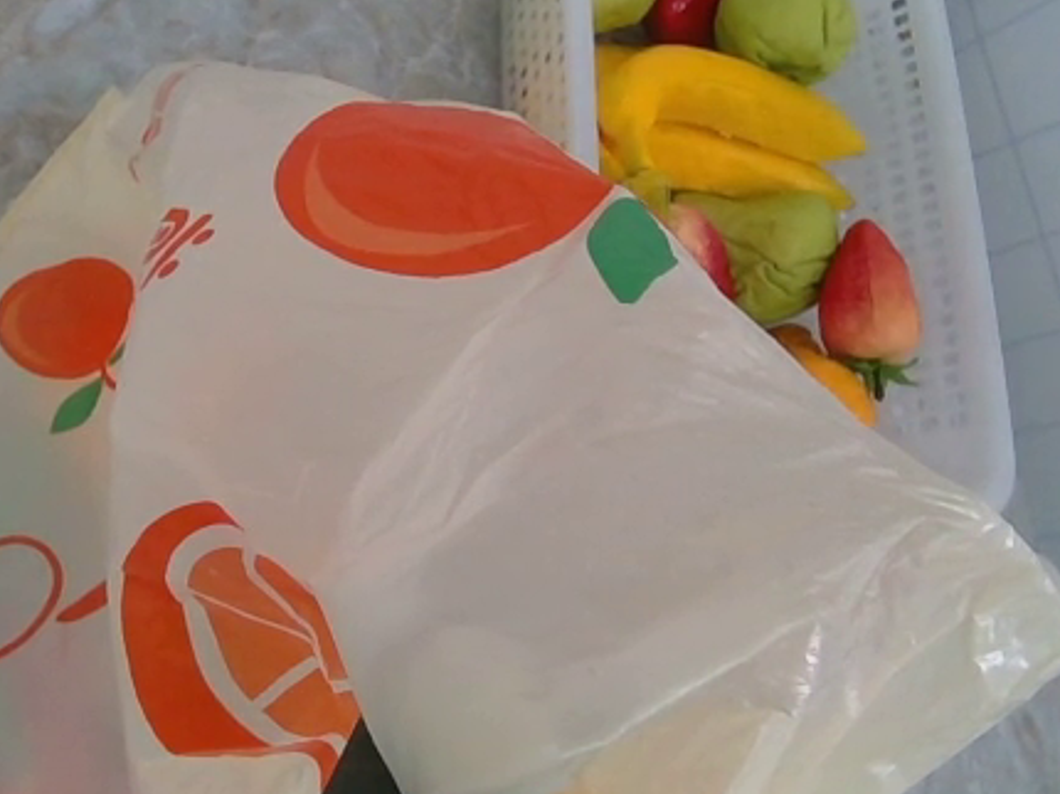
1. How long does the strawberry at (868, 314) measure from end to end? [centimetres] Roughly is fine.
8 centimetres
